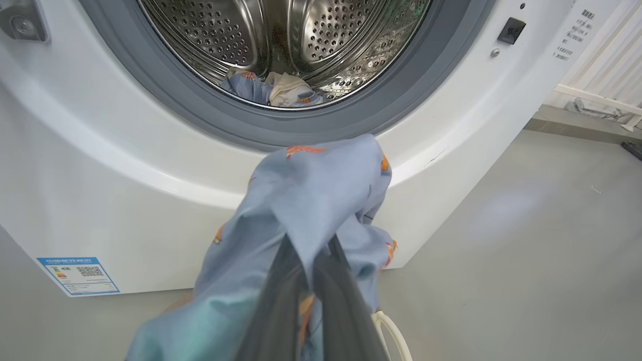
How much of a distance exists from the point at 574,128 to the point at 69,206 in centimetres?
171.8

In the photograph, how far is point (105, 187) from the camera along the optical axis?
229 millimetres

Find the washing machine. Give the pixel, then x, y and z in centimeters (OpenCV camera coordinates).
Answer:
(78,164), at (-19.8, -1.3, 20.6)

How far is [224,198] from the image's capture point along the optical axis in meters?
0.289

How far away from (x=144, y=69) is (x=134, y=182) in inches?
4.08

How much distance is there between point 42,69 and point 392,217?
1.301ft

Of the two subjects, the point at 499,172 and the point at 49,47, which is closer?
the point at 49,47

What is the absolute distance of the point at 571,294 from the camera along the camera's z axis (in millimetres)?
607

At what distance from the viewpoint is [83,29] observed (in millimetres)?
158

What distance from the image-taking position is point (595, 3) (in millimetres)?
216

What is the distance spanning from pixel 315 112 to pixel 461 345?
47.8cm

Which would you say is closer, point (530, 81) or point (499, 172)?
point (530, 81)

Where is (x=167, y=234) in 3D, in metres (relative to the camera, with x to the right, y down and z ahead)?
(-0.175, 0.061, 0.299)

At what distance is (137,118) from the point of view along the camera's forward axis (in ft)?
0.690

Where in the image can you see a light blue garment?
[310,194]

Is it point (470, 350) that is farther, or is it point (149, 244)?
point (470, 350)

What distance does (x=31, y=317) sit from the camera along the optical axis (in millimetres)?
331

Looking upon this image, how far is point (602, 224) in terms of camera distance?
2.710 ft

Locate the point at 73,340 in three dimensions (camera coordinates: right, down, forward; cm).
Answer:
(-33.5, 21.8, 34.0)
